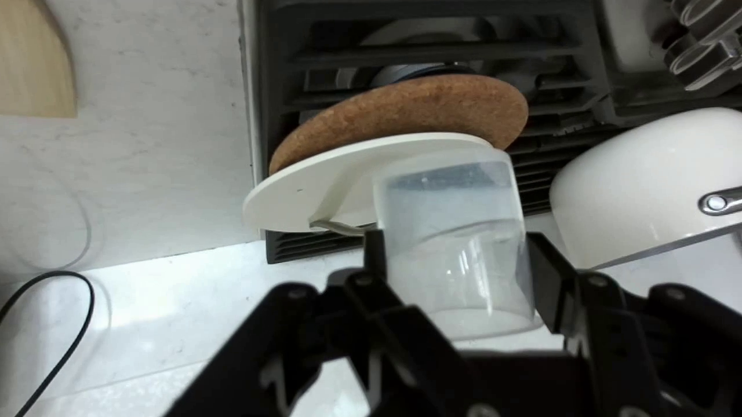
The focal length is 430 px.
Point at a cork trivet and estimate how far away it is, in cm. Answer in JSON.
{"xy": [472, 105], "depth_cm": 24.5}
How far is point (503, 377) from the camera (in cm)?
8.9
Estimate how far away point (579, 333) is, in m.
0.100
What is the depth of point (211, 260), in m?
0.625
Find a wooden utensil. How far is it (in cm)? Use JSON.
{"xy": [37, 79], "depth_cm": 21.9}
